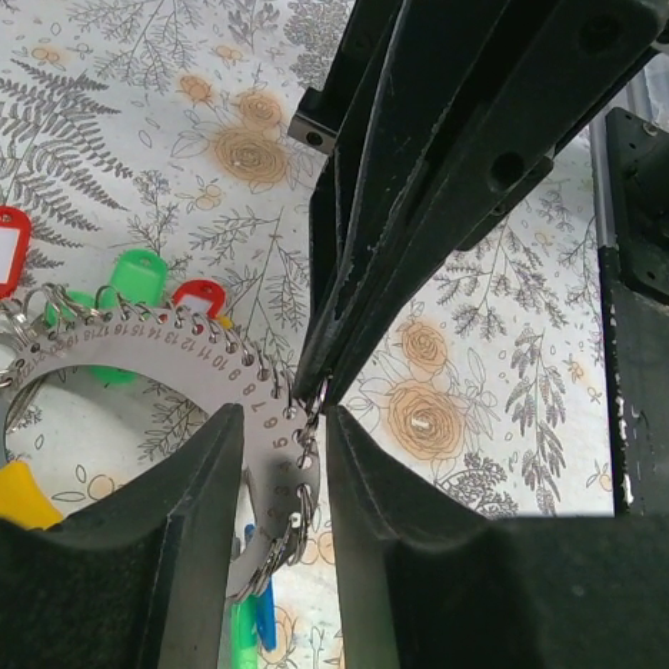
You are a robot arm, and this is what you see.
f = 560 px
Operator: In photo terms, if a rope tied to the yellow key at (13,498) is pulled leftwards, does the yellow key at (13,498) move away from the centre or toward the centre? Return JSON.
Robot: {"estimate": "away from the centre"}
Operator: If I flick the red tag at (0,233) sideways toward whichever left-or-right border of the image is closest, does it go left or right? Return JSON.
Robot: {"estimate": "left"}
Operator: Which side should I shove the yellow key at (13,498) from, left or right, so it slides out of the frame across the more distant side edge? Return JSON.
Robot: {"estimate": "left"}
